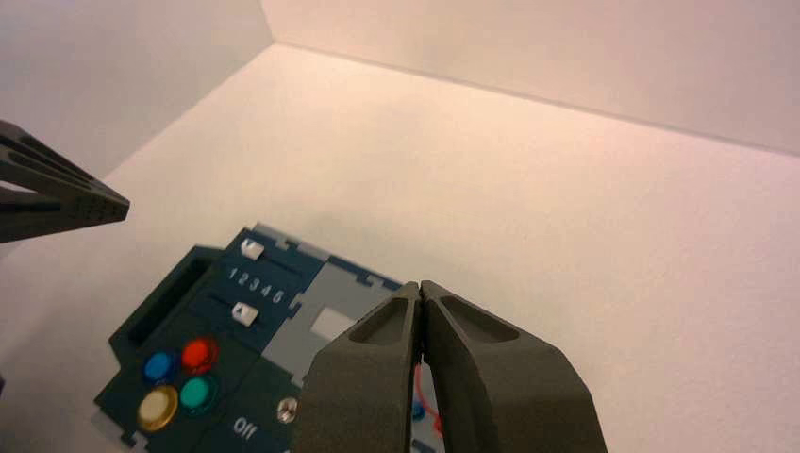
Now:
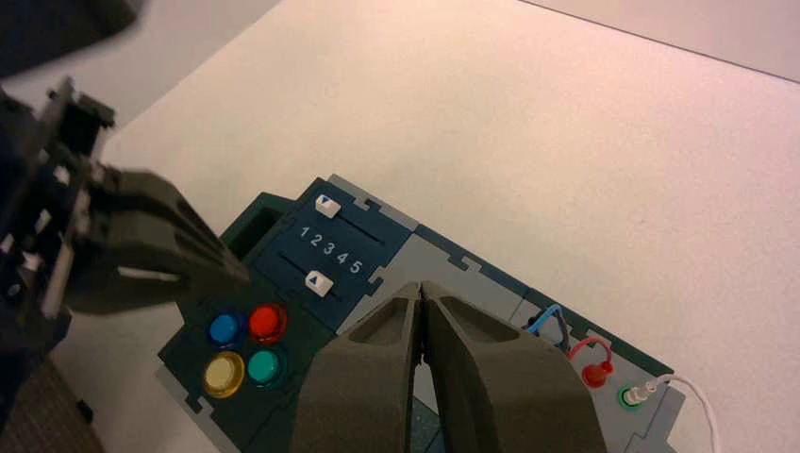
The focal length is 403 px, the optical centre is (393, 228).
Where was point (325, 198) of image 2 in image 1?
[250, 241]
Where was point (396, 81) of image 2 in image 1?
[317, 146]
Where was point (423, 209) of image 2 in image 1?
[344, 249]
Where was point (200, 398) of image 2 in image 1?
[135, 433]
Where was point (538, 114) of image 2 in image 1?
[436, 162]
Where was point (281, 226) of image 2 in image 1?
[211, 271]
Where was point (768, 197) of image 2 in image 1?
[615, 207]
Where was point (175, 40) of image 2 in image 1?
[116, 127]
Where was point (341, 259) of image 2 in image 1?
[264, 292]
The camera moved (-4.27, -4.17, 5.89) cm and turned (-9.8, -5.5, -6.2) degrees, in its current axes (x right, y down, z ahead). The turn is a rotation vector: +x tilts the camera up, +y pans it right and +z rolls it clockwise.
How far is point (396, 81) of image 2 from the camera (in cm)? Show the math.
Same point in image 1: (317, 146)
Lens distortion: small
With the camera's turn undone = (317, 146) rotated by (9.8, 5.5, 6.2) degrees = (367, 66)
Parallax in x = 367 - 396 = -29 px
Pixels from centre = 367 - 393 = -26 px
Depth = (focal length * move right - pixels from centre * move ahead) / parallax = (403 * (-4.27) - (-26) * 5.89) / (-29) = (-1720.81 - (-153.14)) / (-29) = -1567.67 / (-29) = 54.1 cm
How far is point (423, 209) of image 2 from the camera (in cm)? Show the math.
Same point in image 1: (344, 249)
Lens distortion: small
With the camera's turn undone = (344, 249) rotated by (9.8, 5.5, 6.2) degrees = (385, 177)
Parallax in x = 385 - 423 = -38 px
Pixels from centre = 385 - 393 = -8 px
Depth = (focal length * move right - pixels from centre * move ahead) / parallax = (403 * (-4.27) - (-8) * 5.89) / (-38) = (-1720.81 - (-47.12)) / (-38) = -1673.69 / (-38) = 44.0 cm
